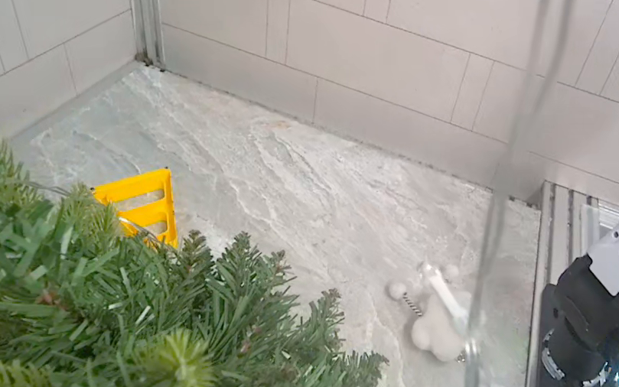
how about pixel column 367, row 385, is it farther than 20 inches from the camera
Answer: nope
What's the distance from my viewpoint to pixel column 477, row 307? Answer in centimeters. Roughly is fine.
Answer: That's 59 centimeters.
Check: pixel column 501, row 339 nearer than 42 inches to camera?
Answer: yep
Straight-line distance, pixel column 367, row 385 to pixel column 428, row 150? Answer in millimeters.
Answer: I'd say 634 millimeters.
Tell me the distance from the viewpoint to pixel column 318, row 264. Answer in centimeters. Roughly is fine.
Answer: Estimated at 65 centimeters.
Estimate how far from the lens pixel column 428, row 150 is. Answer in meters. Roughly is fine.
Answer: 0.85 meters, roughly.
